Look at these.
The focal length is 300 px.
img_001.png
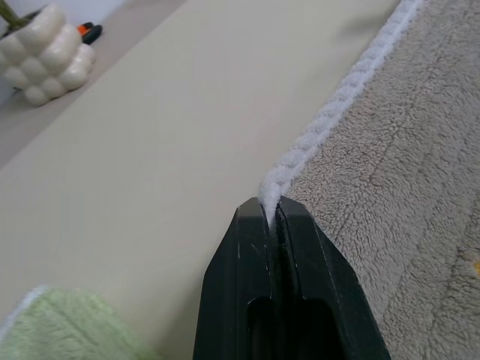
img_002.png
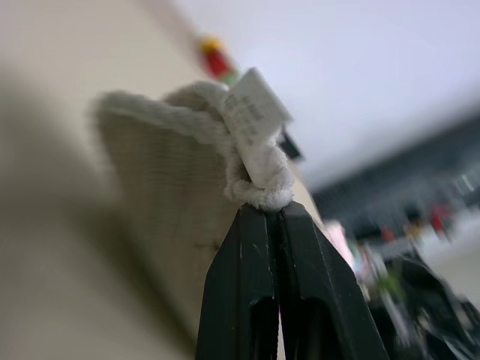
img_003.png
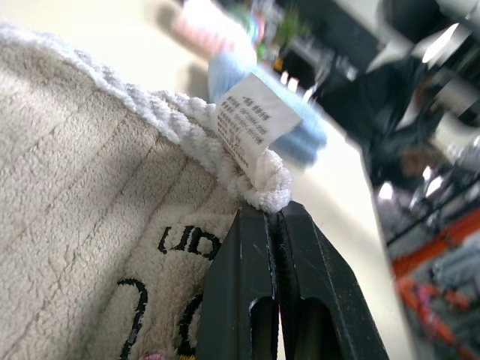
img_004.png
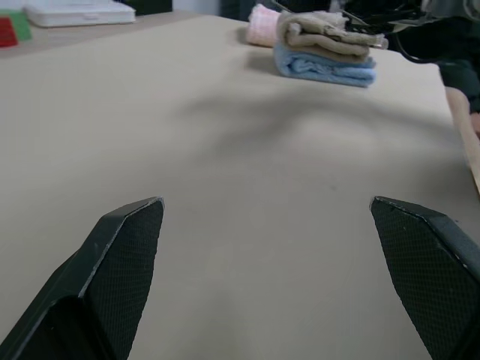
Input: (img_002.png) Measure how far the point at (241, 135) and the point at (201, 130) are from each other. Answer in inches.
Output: 0.7 inches
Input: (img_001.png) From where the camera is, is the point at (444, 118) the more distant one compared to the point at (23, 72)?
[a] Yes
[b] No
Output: b
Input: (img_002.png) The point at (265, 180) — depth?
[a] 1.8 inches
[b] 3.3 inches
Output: b
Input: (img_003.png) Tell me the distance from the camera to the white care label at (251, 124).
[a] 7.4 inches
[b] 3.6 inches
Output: b
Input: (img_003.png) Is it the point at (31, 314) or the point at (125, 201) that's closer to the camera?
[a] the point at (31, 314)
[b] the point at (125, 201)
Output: a
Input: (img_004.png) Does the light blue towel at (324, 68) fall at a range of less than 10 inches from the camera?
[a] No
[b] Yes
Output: a
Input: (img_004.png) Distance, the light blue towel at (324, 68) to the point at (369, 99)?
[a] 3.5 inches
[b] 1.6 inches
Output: a
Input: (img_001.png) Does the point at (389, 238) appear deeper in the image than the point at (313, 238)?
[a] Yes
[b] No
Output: a
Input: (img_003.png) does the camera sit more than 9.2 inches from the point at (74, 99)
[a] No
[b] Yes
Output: a
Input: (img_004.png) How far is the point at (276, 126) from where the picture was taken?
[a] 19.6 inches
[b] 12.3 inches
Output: b
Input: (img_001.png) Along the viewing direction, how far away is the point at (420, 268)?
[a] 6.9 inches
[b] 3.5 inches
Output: b
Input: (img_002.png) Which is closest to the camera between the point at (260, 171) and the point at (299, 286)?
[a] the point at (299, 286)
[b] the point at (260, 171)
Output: a
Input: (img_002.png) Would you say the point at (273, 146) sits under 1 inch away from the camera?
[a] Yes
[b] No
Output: b
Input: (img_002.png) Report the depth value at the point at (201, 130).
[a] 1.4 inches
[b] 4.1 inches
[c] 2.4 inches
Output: b
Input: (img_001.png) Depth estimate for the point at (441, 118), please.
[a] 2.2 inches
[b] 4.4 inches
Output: b
